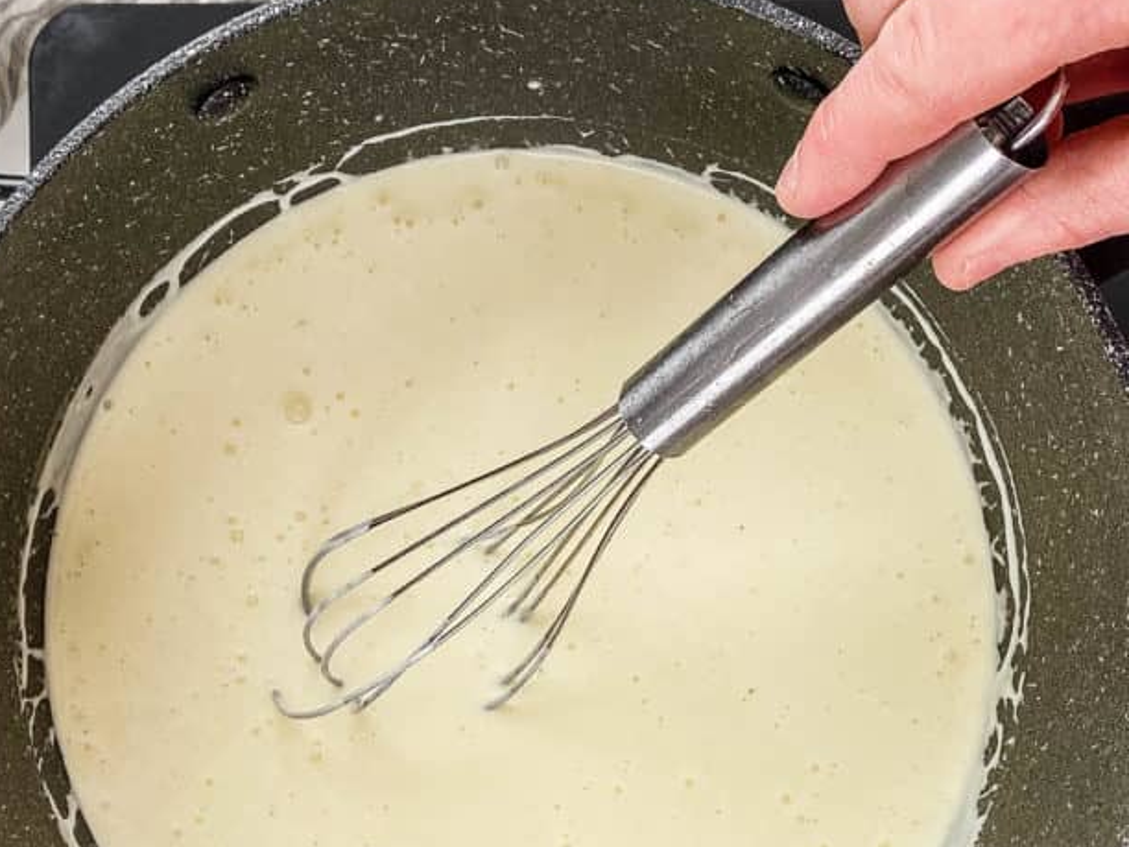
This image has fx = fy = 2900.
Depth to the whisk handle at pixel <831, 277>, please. Around 53.6 centimetres
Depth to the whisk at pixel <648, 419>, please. Around 56.3 centimetres
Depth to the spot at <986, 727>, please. Around 66.7 centimetres
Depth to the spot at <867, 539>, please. Around 66.2 centimetres
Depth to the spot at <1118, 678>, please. Around 61.5 centimetres
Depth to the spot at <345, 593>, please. Around 66.1 centimetres
